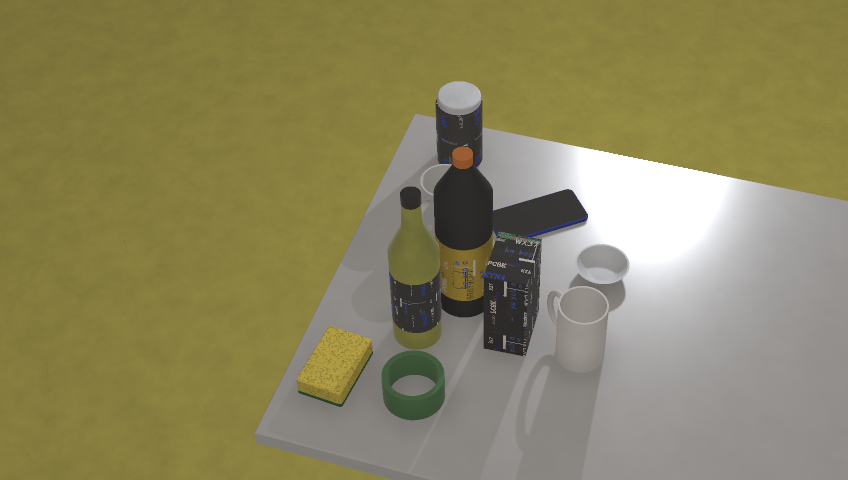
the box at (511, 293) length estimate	0.19 meters.
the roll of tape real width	0.09 meters.
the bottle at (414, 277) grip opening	0.07 meters.
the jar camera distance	2.37 meters.
